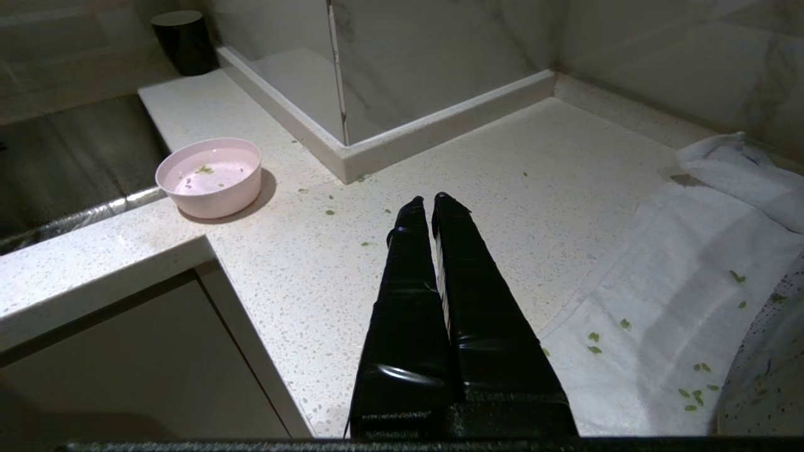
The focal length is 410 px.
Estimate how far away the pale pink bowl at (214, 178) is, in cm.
50.0
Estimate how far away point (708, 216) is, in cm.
44.5
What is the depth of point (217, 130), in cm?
63.0
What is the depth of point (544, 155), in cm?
56.3
